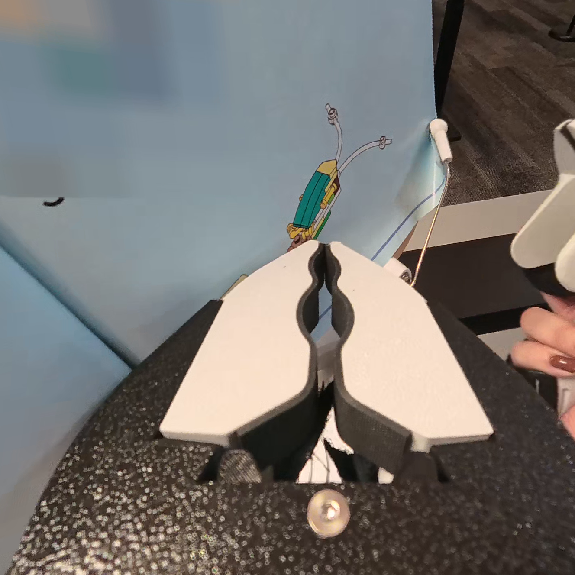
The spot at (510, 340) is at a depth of 12 in.
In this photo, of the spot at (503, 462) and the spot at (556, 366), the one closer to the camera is the spot at (503, 462).
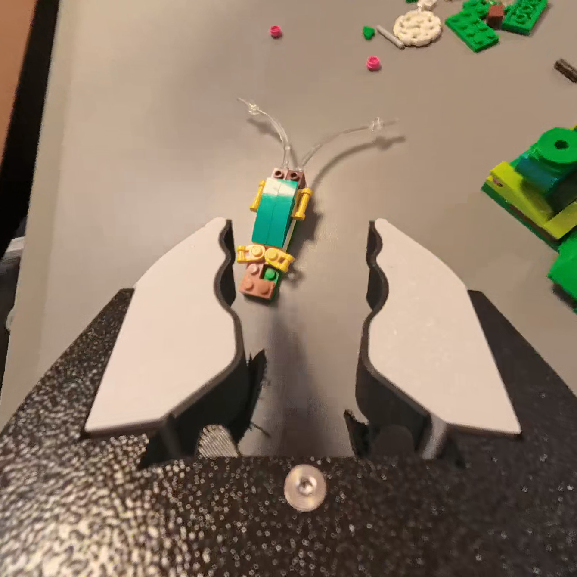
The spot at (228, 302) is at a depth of 4 in.
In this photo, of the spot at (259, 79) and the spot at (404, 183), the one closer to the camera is the spot at (404, 183).
